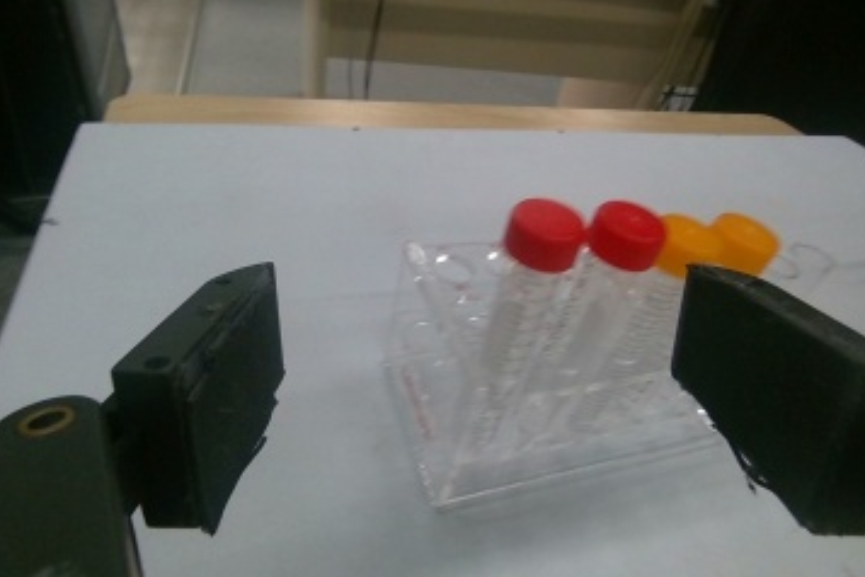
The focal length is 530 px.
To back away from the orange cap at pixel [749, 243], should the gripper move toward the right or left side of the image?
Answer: left
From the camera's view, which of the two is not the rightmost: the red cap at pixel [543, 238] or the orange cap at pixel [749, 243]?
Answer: the red cap
